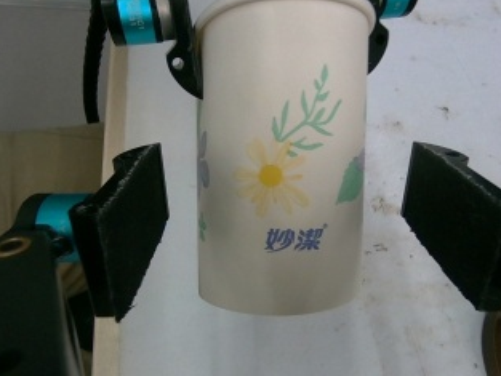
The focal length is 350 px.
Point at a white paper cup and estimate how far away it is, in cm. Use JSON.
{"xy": [284, 39], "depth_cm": 7.9}
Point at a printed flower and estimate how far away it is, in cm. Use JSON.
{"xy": [266, 180], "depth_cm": 8.3}
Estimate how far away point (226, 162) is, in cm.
8.6
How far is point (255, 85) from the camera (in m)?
0.081
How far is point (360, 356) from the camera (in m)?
0.196
